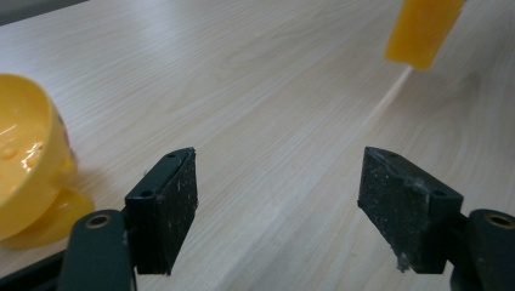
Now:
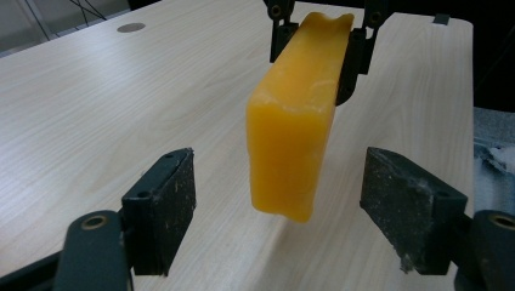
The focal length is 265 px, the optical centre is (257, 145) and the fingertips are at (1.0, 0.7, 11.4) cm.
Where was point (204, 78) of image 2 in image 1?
[270, 30]
